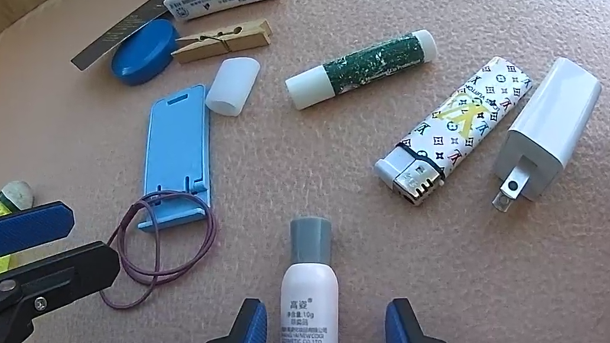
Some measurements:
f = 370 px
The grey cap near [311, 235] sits 13 cm from the camera.
